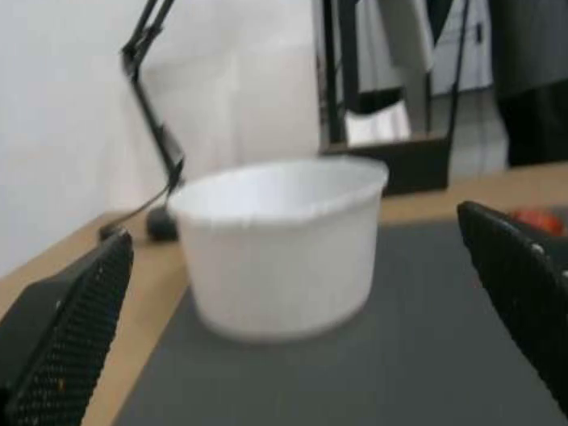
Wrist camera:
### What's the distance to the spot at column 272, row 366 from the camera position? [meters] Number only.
0.347

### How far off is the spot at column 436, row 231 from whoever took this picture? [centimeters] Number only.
60.1

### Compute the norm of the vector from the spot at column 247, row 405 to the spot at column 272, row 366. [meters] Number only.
0.044

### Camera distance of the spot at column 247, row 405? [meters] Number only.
0.308

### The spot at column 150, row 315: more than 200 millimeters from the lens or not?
Yes

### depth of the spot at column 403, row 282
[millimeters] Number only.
468

